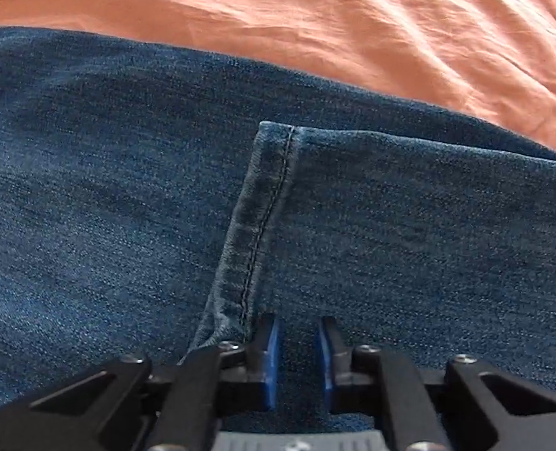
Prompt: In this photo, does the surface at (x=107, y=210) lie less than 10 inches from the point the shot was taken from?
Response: yes

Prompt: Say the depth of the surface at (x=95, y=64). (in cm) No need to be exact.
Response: The surface at (x=95, y=64) sits about 21 centimeters away.

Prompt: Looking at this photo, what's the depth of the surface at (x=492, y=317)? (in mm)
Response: It's 134 millimeters away.

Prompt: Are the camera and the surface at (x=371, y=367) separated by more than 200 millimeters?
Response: no

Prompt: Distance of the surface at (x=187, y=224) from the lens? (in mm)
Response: About 172 millimeters.

